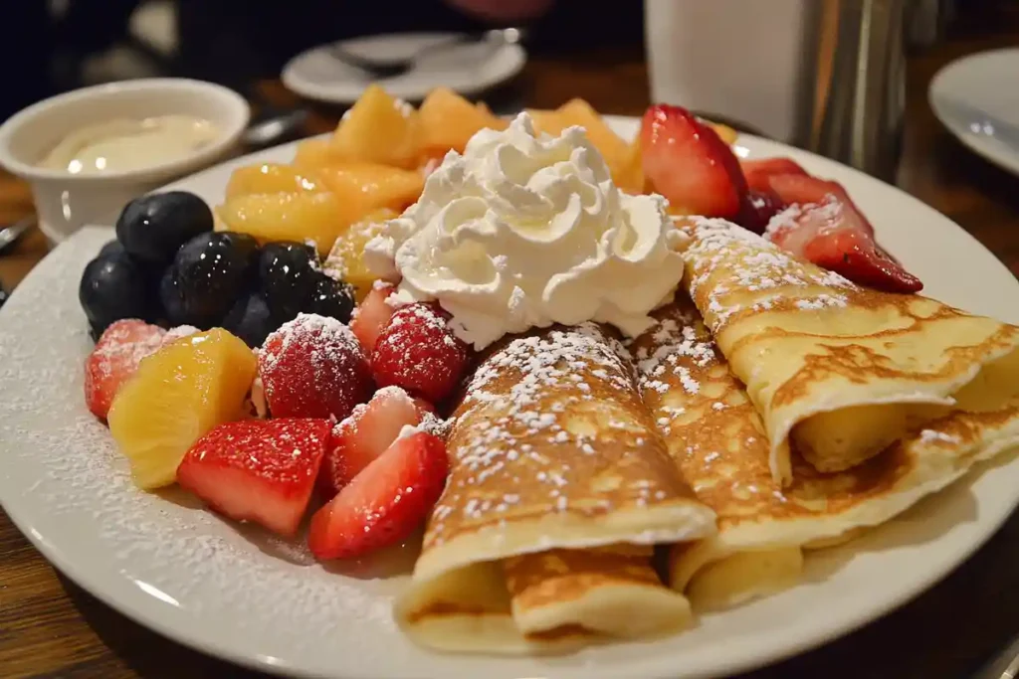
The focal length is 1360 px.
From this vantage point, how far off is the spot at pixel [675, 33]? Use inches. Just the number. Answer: 25.7
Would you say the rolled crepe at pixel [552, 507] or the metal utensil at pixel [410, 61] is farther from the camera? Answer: metal utensil
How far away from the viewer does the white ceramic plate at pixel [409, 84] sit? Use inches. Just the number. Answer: 30.3
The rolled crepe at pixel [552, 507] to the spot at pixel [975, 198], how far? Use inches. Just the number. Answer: 13.0
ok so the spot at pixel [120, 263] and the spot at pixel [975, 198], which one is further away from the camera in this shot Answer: spot at pixel [975, 198]
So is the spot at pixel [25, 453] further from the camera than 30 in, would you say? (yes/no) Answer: No
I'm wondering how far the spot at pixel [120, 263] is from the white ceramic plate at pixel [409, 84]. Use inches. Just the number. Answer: 12.4
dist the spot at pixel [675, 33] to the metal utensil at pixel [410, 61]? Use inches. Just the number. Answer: 8.3
